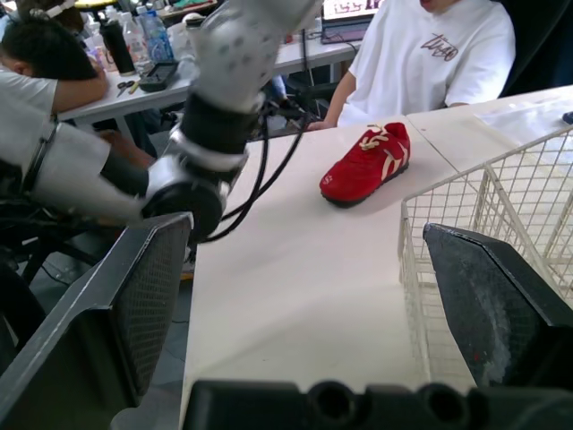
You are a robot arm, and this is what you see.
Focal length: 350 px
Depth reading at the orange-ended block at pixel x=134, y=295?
orange-ended block not visible
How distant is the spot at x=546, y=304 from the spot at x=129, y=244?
80 millimeters
